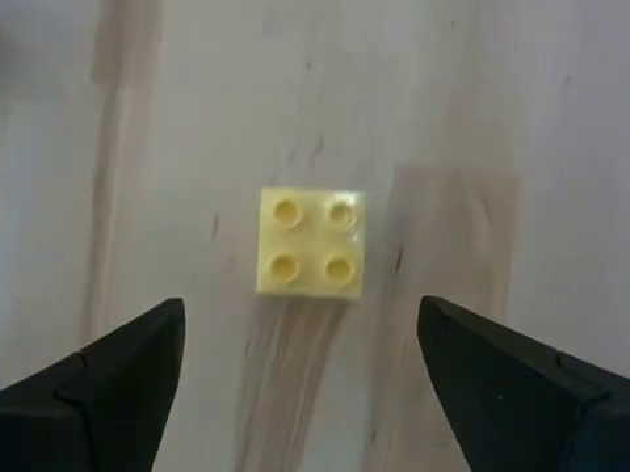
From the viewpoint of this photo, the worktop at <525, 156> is 14.6 centimetres away.
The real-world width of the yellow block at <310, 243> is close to 3.1 centimetres.
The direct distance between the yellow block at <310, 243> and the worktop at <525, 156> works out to 8.5 centimetres.
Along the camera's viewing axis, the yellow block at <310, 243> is 12.7 centimetres out.
